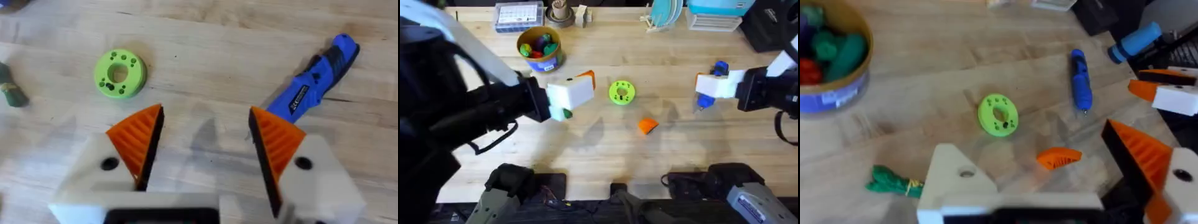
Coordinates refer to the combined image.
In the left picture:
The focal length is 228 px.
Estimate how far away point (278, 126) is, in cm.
17.9
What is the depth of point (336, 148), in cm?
36.9
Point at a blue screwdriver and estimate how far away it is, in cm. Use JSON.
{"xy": [314, 84], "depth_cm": 34.4}
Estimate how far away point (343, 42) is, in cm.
35.3
